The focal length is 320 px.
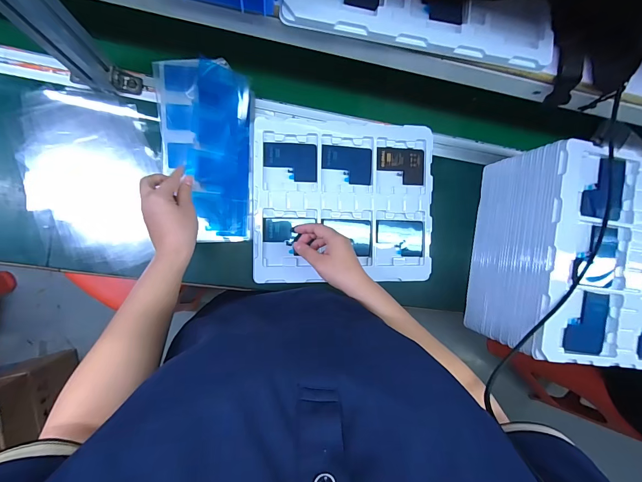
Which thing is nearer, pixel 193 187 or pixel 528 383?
pixel 193 187

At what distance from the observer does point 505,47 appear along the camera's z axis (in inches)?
15.33

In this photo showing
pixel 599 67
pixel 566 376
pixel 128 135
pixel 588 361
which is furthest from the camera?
pixel 566 376

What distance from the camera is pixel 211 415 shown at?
0.619 feet

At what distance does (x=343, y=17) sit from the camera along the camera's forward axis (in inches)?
13.76

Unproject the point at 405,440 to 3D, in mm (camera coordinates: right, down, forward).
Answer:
(52, 122, 199)

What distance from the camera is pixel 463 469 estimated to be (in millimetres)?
191

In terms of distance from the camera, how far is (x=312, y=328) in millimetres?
290

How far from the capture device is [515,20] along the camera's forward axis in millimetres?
387

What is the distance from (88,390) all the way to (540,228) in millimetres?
609

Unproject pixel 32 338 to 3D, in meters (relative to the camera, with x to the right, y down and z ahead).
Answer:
(-1.015, 0.343, 1.137)

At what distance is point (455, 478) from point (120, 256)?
0.550 m

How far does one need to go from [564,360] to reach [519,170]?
302 millimetres

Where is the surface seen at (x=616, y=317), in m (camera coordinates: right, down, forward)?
(0.436, 0.112, 0.477)

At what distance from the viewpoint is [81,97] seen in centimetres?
51.5

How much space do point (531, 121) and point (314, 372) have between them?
638 mm

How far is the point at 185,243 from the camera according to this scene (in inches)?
16.56

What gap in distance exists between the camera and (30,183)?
1.683ft

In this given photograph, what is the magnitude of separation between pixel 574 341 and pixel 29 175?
0.869m

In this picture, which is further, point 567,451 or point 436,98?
point 436,98

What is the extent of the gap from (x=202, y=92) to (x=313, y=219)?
265 mm

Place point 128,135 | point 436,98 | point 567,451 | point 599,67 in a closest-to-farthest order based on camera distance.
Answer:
1. point 567,451
2. point 599,67
3. point 128,135
4. point 436,98
